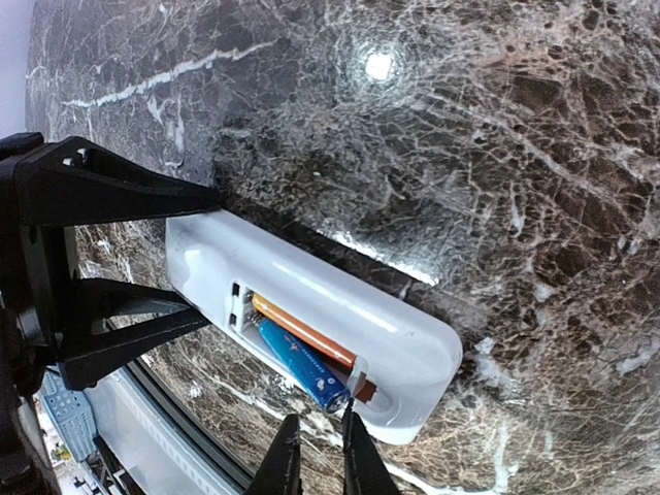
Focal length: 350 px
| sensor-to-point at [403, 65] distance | 4 inches. |
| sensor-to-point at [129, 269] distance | 9 inches. |
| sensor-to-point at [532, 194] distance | 3 inches. |
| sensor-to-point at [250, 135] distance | 5 inches. |
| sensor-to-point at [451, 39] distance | 3 inches. |
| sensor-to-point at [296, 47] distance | 4 inches. |
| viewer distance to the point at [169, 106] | 6 inches. |
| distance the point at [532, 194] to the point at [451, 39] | 2 inches. |
